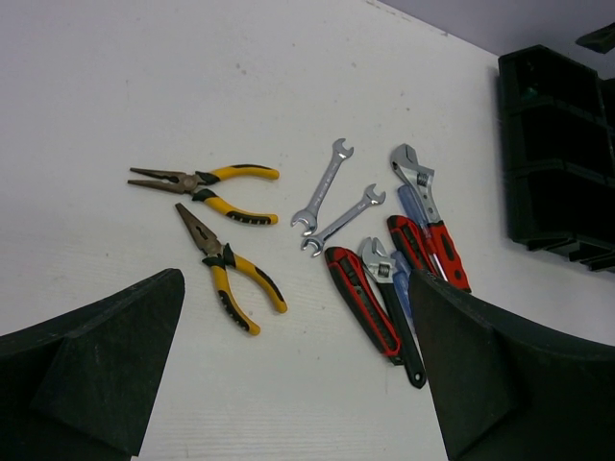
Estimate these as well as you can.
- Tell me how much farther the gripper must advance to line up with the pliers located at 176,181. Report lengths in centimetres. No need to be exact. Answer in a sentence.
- The forward offset of the pliers located at 176,181 from the gripper's fingertips along the approach axis is 22 centimeters.
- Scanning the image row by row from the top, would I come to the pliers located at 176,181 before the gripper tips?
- Yes.
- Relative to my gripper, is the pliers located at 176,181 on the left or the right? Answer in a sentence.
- To grasp the pliers located at 176,181, the jaws have to slide left.
